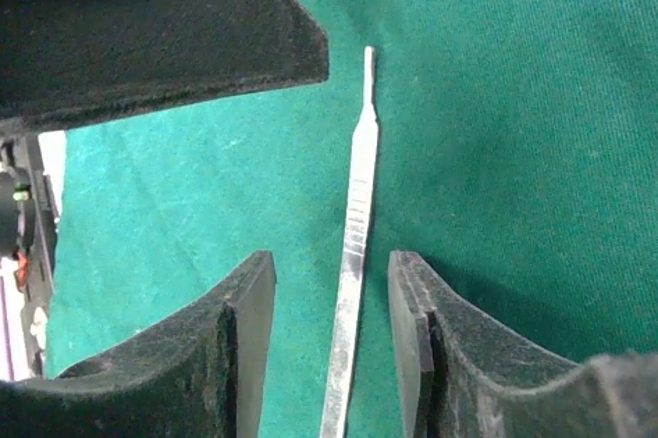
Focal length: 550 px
left/right shift for the dark green cloth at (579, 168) (mm; positive means right) = 53
TCP to the thin silver instrument at (365, 138) along tool axis (mm) = 31
the thin silver instrument at (365, 138) lateral offset from the gripper axis (mm; use signs: + is right) = 10
